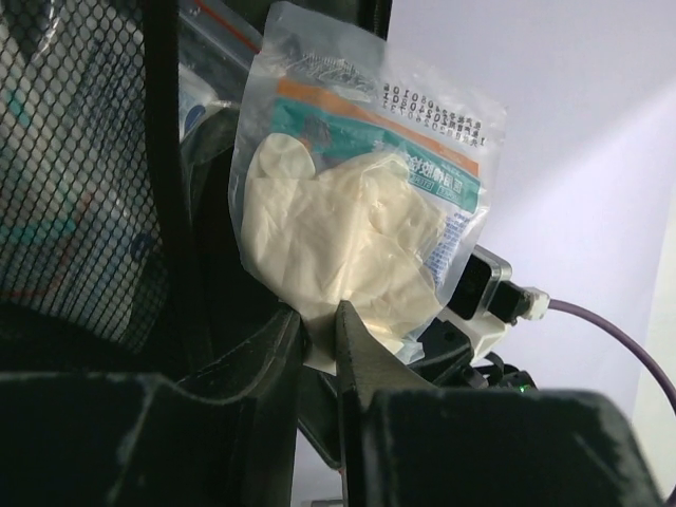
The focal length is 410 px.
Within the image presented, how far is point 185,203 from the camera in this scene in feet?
0.464

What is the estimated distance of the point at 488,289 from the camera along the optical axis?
25.3 cm

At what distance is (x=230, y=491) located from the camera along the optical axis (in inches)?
2.37

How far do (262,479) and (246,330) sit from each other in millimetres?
102

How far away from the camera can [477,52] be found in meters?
0.594

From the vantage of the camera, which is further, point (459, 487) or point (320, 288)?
point (320, 288)

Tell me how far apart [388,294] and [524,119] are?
58.1cm

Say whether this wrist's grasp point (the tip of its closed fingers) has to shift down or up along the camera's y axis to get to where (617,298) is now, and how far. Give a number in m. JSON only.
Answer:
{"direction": "down", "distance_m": 0.053}

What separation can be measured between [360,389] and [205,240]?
0.335 feet

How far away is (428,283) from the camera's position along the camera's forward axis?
0.481ft

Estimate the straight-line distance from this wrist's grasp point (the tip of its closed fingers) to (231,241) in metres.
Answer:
0.040

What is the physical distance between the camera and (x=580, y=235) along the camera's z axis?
25.87 inches

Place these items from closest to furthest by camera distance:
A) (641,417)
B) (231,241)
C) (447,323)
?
1. (231,241)
2. (447,323)
3. (641,417)

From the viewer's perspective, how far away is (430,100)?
14.5cm

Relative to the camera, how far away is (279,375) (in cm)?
8.4

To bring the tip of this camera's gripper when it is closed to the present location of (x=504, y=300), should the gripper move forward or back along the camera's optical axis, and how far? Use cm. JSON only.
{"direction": "forward", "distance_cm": 10.7}

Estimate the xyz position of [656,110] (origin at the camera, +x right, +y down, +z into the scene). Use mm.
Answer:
(478, -218, 611)

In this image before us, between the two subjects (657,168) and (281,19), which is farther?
(657,168)

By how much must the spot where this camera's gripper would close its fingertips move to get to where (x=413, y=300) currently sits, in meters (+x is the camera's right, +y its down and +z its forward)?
(0.033, -0.002, -0.005)

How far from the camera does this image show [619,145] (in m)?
0.624

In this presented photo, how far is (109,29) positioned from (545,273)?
2.266 feet

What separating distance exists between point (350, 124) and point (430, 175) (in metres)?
0.034

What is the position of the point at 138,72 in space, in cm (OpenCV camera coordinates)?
(-6.1, -5.7, 12.6)

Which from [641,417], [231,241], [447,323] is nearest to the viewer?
[231,241]

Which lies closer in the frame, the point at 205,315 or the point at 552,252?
the point at 205,315

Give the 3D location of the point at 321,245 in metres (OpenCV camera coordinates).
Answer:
(-0.005, -0.003, 0.130)

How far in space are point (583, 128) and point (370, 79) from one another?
614 millimetres
